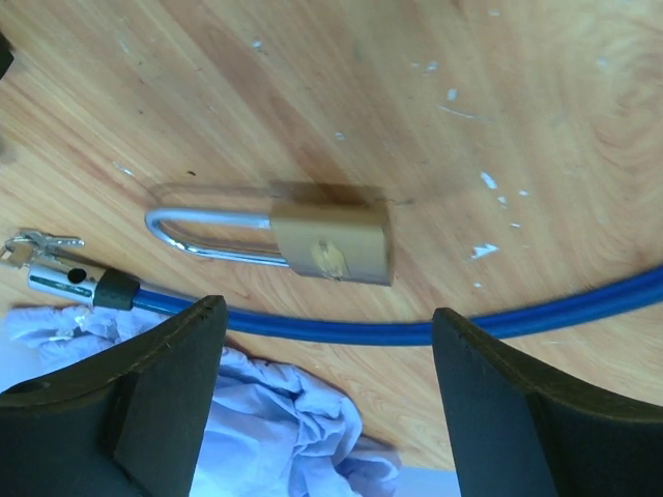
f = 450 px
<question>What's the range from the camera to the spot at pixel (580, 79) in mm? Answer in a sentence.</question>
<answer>The spot at pixel (580, 79) appears at a camera distance of 120 mm.</answer>
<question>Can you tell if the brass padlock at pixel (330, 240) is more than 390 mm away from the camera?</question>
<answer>No.</answer>
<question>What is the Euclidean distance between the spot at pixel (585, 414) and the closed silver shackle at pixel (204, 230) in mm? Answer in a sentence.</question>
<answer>Going straight from the spot at pixel (585, 414) to the closed silver shackle at pixel (204, 230) covers 194 mm.</answer>
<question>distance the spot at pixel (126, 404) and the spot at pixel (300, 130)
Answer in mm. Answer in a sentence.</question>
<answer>The Euclidean distance from the spot at pixel (126, 404) to the spot at pixel (300, 130) measures 107 mm.</answer>
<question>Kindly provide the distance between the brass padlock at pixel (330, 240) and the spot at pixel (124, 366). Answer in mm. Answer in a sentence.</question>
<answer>As the crow flies, the brass padlock at pixel (330, 240) to the spot at pixel (124, 366) is 103 mm.</answer>
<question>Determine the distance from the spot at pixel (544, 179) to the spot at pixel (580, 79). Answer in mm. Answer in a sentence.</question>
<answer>The distance from the spot at pixel (544, 179) to the spot at pixel (580, 79) is 39 mm.</answer>
